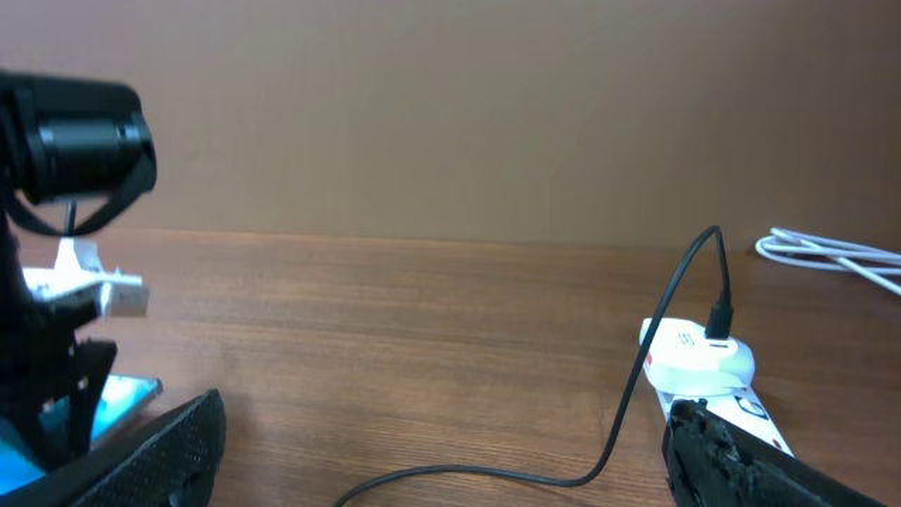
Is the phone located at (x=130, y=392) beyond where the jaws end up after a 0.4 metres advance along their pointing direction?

Nope

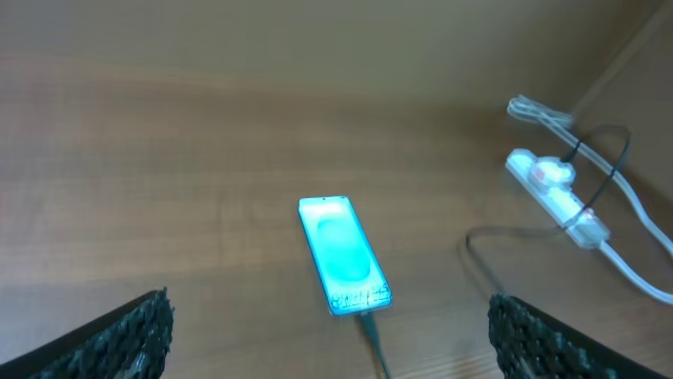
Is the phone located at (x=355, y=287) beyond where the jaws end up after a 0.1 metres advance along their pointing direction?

Yep

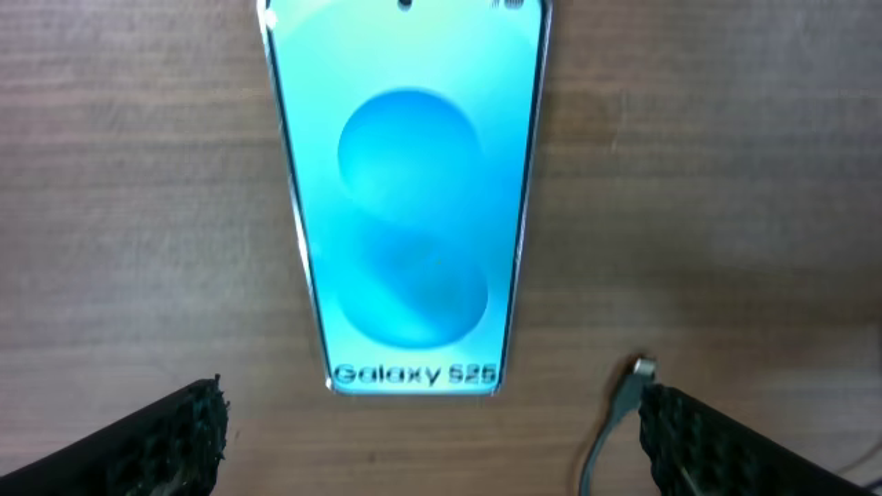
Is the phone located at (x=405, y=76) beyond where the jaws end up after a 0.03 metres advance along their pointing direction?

Yep

